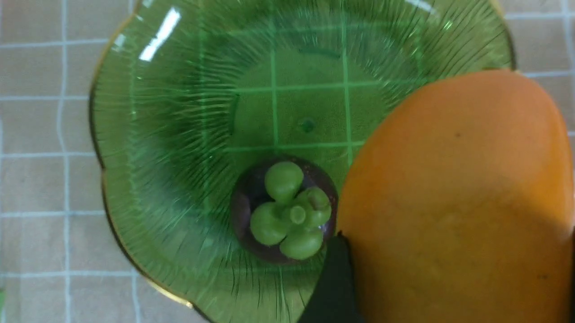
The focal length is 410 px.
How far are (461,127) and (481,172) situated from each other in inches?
0.49

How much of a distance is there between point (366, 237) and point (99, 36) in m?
0.251

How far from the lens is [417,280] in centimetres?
9.1

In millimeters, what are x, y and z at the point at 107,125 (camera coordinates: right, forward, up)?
(-109, 237, 25)

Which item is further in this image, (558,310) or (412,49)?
(412,49)

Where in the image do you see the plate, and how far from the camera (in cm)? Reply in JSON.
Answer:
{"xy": [180, 135], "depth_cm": 26.0}

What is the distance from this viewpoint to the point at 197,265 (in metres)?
0.250

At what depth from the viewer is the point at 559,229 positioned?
0.293ft

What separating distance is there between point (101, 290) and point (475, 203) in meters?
0.254

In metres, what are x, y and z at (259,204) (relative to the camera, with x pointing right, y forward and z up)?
(-0.019, 0.208, -0.018)

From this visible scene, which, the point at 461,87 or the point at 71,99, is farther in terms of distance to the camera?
the point at 71,99

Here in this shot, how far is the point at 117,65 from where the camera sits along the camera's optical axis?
0.786 ft

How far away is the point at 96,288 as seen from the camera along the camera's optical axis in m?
0.268

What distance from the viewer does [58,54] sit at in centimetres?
27.6

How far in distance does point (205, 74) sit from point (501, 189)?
0.213m

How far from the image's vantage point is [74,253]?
27.1 cm

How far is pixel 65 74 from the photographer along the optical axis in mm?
275

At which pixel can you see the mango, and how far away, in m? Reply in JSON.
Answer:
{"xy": [458, 202], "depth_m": 0.091}

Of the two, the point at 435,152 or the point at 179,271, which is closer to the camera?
the point at 435,152
